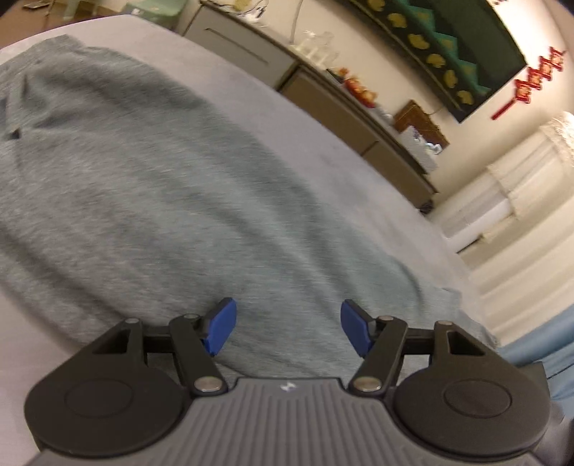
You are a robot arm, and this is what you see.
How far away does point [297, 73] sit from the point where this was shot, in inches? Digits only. 49
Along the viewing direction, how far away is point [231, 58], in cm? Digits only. 121
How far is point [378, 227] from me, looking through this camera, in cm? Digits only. 43
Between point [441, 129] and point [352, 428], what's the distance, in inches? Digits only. 84
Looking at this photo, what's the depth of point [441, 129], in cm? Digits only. 164
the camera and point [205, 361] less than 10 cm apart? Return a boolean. True
